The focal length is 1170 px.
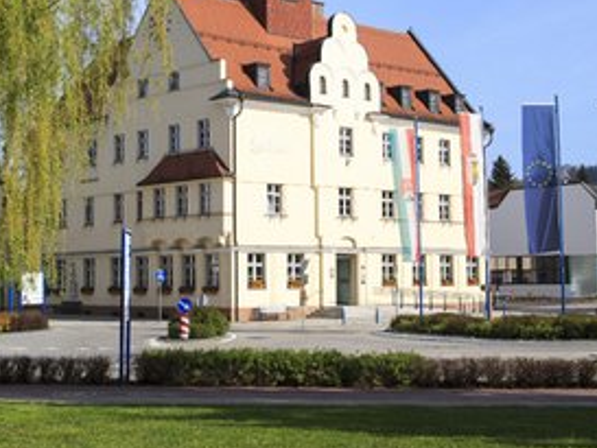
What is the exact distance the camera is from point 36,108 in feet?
40.4

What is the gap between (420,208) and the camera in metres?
57.7

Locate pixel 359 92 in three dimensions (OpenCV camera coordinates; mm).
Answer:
(2972, -6378, 56657)

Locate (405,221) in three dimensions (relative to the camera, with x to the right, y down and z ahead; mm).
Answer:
(5248, -122, 57601)

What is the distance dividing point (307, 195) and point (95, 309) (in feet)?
42.0

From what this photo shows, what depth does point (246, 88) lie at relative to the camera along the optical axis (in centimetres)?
5276

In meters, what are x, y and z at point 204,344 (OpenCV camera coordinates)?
(-2.68, 3.41, 33.45)

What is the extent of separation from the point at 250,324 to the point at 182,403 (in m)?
31.9

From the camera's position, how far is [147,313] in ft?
179

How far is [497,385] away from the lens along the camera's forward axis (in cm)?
2053

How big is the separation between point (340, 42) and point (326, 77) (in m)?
1.93

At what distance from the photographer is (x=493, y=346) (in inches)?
1300

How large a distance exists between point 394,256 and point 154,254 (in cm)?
1176

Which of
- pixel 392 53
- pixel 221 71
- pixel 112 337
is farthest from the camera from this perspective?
pixel 392 53

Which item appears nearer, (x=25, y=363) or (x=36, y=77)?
(x=36, y=77)

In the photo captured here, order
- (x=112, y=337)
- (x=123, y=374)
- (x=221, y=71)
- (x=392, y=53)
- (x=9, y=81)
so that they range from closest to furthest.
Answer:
(x=9, y=81), (x=123, y=374), (x=112, y=337), (x=221, y=71), (x=392, y=53)

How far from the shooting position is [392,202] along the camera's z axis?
57.9 meters

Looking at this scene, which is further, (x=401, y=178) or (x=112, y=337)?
(x=401, y=178)

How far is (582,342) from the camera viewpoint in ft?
111

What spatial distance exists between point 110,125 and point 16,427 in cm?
418

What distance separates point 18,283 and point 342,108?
4302 centimetres

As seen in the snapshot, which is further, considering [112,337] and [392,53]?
[392,53]

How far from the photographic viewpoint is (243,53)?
5468 centimetres
